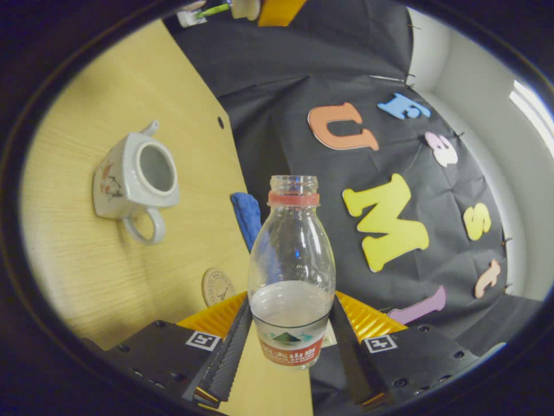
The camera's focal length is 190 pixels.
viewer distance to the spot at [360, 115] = 31.4 inches
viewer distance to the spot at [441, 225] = 22.8 inches
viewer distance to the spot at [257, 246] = 4.6 inches
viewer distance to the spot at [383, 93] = 33.3 inches
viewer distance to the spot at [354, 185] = 27.4 inches
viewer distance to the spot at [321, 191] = 27.6 inches
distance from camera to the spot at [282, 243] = 4.2 inches
